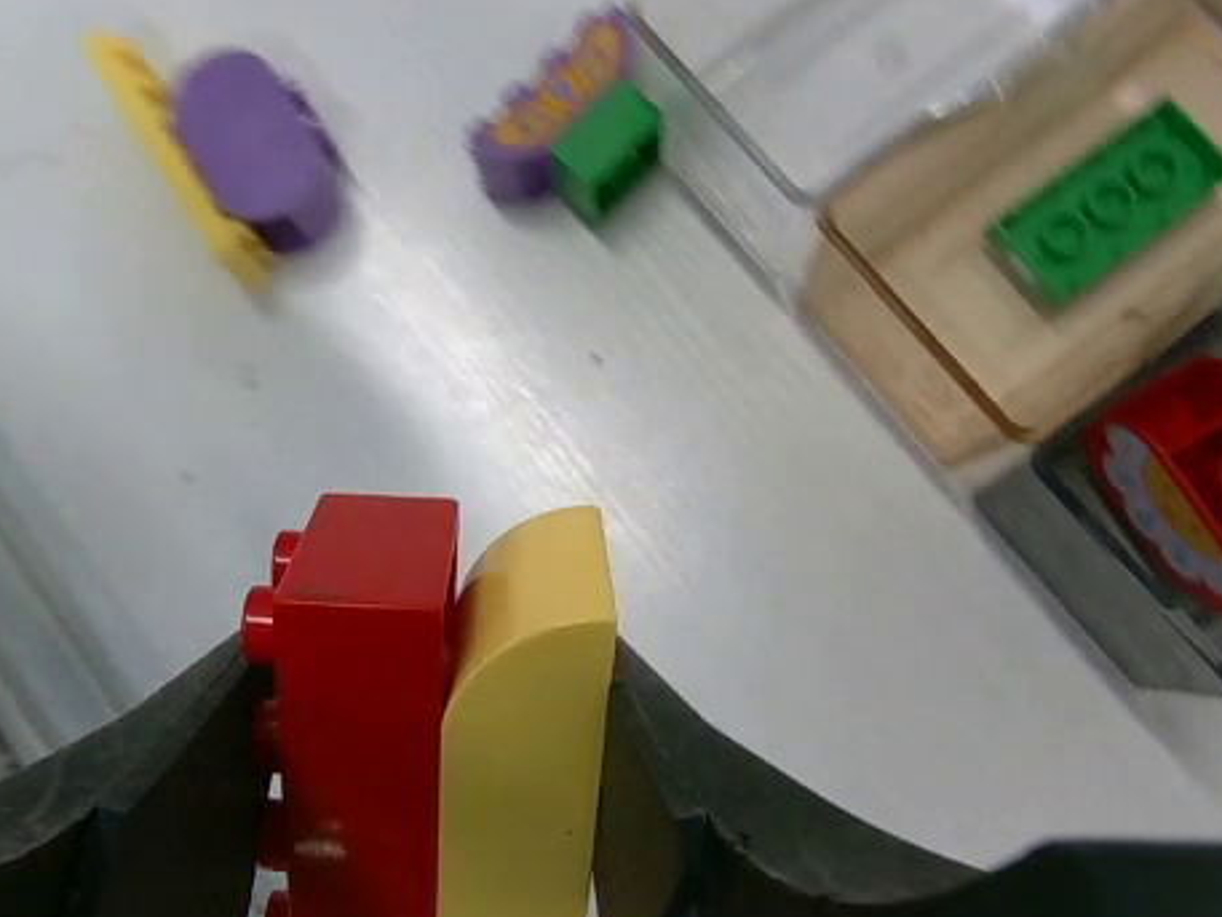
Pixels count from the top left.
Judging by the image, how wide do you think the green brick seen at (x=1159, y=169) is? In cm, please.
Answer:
roughly 3.3 cm
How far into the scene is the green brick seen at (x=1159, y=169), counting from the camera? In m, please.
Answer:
roughly 0.308 m
